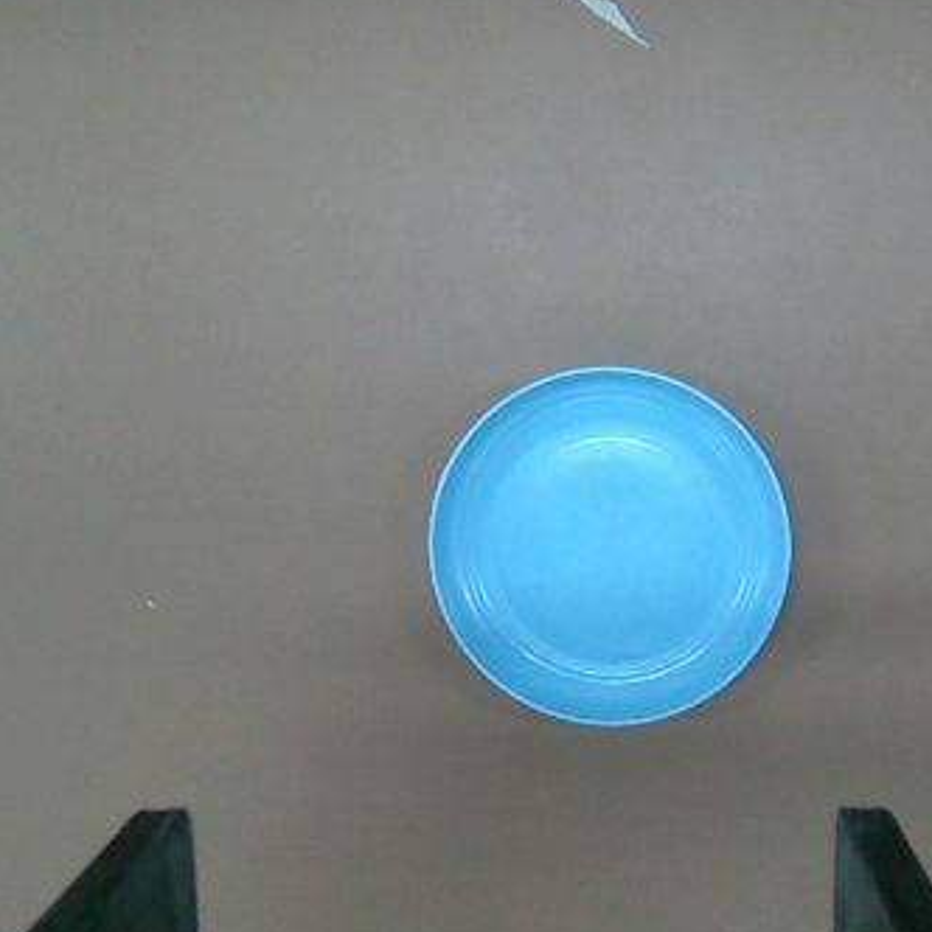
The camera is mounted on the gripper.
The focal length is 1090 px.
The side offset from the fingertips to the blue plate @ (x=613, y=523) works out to 2.4 centimeters right.
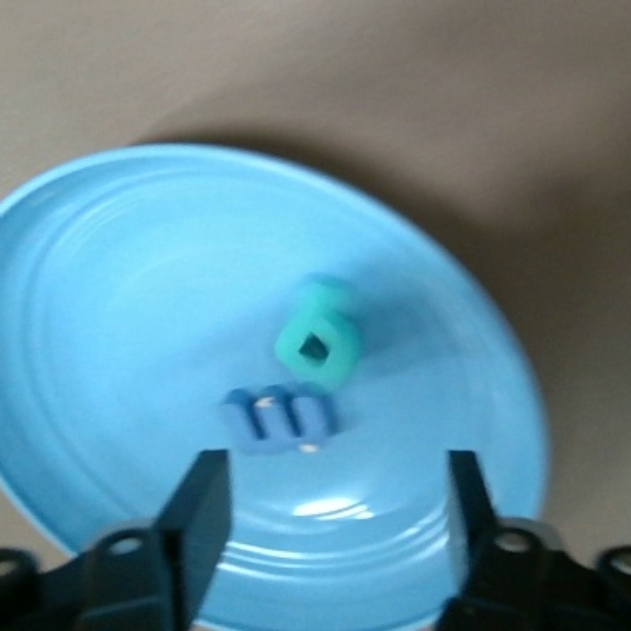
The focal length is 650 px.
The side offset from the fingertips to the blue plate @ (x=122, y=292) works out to 7.3 centimeters left.
